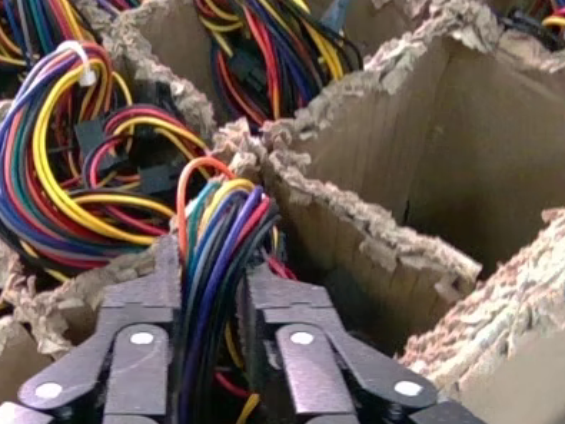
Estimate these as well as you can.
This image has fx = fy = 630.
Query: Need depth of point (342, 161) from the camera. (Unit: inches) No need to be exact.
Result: 9 inches
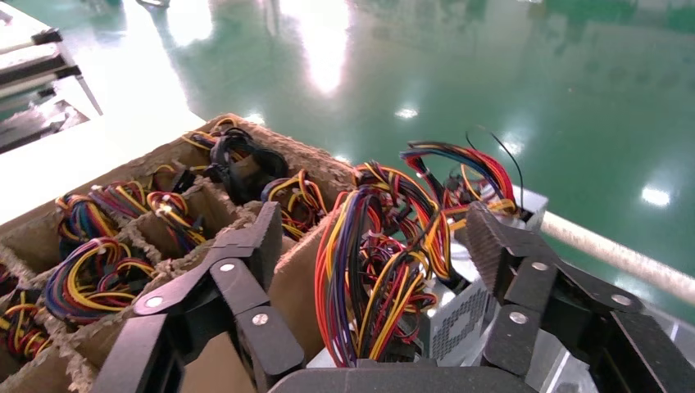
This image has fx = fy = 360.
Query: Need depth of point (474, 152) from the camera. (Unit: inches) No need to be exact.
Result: 14 inches
